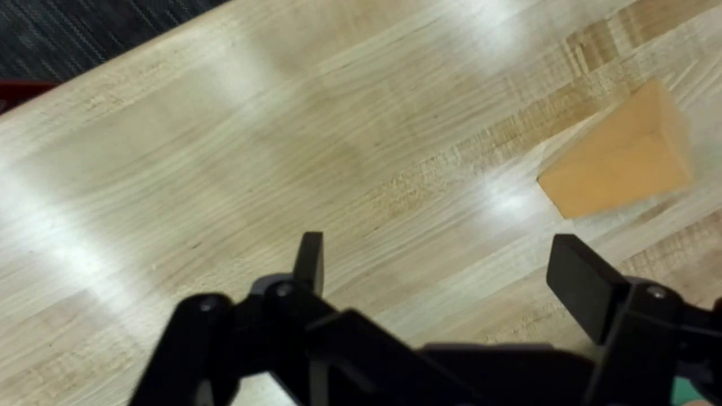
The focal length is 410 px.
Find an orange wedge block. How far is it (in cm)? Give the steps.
Location: (617, 160)
Opposite edges: (592, 123), (648, 197)
Apparent size = √((648 − 592)² + (197 − 123)²) = 93 px
True size ≈ 5.9 cm
Depth = focal length × true size / apparent size = 410 × 5.9 / 93 = 26.0 cm
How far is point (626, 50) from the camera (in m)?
0.28
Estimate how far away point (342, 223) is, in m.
0.27
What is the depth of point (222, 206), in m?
0.26
